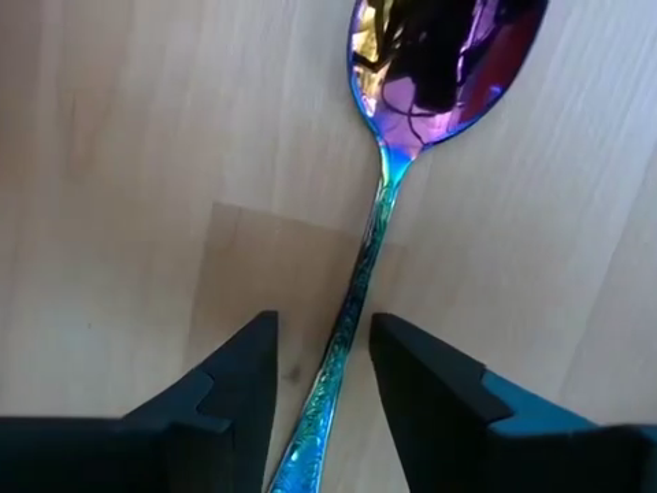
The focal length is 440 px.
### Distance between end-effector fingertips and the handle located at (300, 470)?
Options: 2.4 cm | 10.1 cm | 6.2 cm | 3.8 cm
3.8 cm

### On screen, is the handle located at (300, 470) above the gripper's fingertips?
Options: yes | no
no

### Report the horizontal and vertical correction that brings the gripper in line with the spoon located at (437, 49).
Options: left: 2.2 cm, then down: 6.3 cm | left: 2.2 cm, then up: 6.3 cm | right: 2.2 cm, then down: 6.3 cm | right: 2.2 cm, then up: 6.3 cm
right: 2.2 cm, then up: 6.3 cm

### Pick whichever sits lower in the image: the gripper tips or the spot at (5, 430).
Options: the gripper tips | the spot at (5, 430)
the spot at (5, 430)

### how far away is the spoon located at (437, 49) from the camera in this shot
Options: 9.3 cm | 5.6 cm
9.3 cm

